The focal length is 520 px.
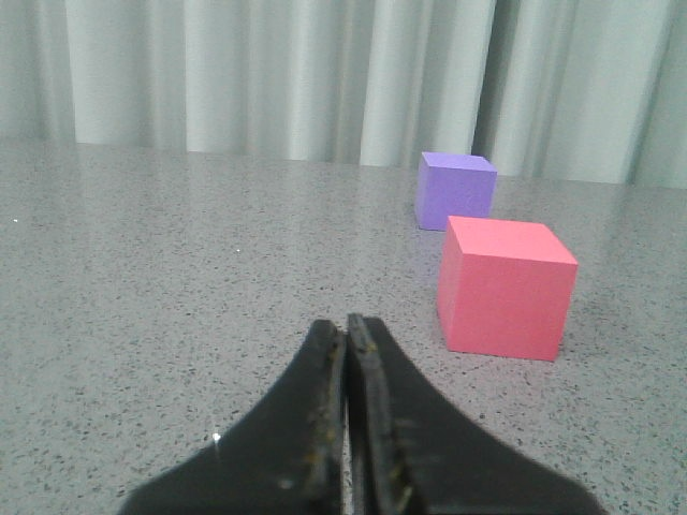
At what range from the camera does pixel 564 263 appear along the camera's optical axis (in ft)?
0.890

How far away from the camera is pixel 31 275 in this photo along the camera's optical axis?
344 mm

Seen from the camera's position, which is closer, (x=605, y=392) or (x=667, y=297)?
(x=605, y=392)

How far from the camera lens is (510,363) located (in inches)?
11.37

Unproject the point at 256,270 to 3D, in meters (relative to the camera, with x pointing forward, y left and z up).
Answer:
(0.373, 0.063, -0.026)

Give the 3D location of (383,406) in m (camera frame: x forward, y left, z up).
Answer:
(0.079, -0.006, -0.026)

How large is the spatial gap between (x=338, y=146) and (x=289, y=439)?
26.23 inches

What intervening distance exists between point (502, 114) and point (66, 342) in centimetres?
58.6

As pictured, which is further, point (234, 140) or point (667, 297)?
point (234, 140)

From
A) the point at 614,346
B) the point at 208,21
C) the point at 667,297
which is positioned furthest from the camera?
the point at 208,21

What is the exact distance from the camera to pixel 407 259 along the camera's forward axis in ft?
1.355

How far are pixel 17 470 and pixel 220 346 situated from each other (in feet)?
0.346

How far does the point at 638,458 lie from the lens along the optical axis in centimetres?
22.8

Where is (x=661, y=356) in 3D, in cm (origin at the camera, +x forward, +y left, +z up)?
(30.6, -18.3, -7.1)

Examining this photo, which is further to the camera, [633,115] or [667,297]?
[633,115]

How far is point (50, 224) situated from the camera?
42.7 centimetres

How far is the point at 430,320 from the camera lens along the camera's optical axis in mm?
325

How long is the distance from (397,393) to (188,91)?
64.9 centimetres

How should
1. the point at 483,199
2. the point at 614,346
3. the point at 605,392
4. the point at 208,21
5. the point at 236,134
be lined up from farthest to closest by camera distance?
the point at 236,134
the point at 208,21
the point at 483,199
the point at 614,346
the point at 605,392

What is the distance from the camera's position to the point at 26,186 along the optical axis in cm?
51.2

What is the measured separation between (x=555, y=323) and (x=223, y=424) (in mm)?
178

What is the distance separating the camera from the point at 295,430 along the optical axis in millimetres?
72

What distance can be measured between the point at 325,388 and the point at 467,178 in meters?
0.401
